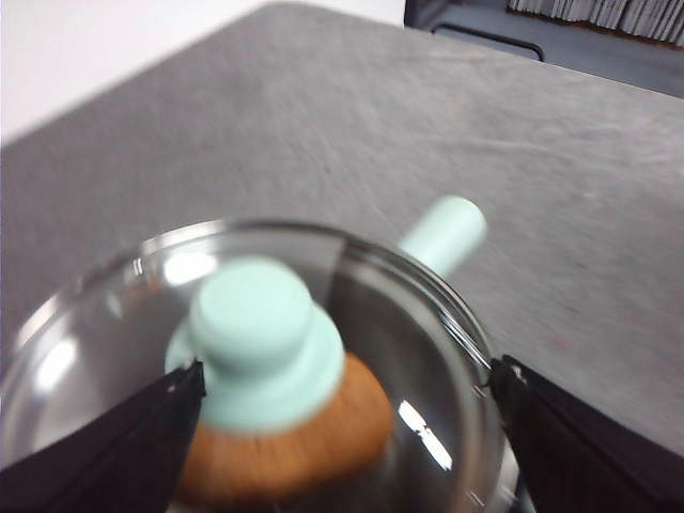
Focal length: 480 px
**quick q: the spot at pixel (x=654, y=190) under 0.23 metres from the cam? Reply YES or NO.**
NO

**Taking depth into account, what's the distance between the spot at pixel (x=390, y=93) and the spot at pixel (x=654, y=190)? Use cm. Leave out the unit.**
30.1

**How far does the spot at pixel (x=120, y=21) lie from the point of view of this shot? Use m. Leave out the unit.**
0.532

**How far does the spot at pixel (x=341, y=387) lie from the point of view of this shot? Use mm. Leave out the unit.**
159

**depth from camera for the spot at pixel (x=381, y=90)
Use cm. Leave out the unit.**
58.3

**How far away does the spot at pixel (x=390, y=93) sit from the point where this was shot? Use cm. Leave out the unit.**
58.1

